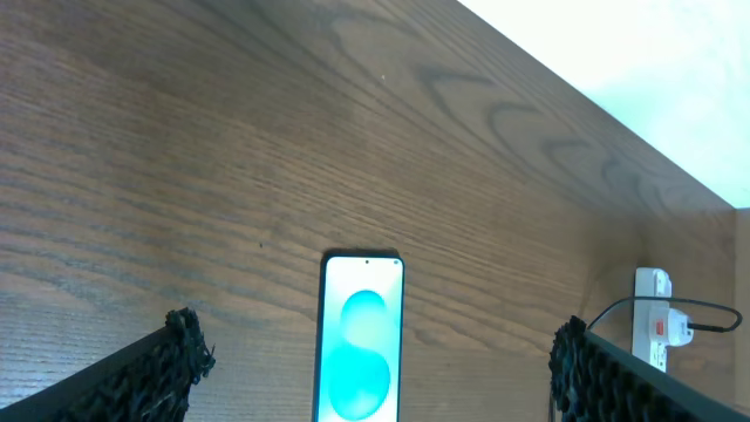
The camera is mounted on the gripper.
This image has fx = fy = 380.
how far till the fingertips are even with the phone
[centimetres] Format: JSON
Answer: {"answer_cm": 16.9}
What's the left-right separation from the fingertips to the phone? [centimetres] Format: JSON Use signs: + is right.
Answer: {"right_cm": -1.4}
